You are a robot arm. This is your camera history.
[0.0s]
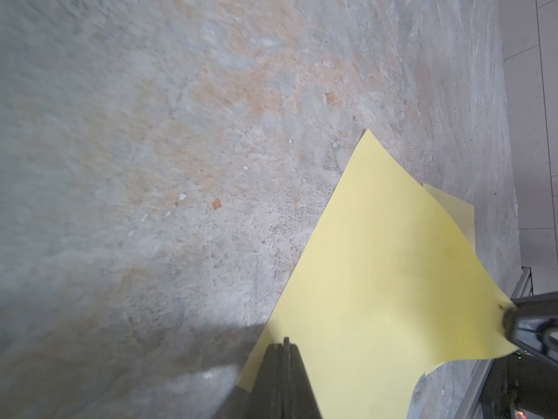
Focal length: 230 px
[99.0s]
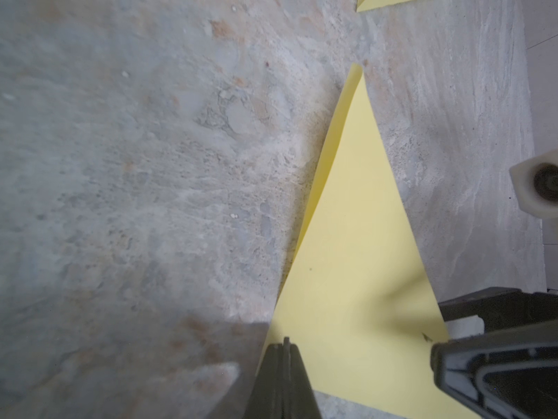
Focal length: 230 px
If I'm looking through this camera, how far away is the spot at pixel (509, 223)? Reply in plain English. The distance between the lens and the spot at pixel (509, 223) is 10.2 in.
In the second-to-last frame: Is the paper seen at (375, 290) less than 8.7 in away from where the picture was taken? Yes.
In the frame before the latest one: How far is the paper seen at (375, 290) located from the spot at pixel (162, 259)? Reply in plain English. The estimated distance from the spot at pixel (162, 259) to the paper seen at (375, 290) is 4.3 in.
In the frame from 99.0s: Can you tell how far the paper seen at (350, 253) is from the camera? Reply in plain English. The paper seen at (350, 253) is at a depth of 4.3 in.
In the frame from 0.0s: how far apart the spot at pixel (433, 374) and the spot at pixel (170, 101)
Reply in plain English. The vector from the spot at pixel (433, 374) to the spot at pixel (170, 101) has a length of 9.0 in.
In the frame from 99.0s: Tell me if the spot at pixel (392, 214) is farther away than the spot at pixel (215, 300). Yes.
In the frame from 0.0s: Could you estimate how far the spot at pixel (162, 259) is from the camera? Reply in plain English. The estimated depth of the spot at pixel (162, 259) from the camera is 2.7 in.
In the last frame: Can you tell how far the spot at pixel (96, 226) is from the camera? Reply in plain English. The distance between the camera and the spot at pixel (96, 226) comes out to 2.5 in.
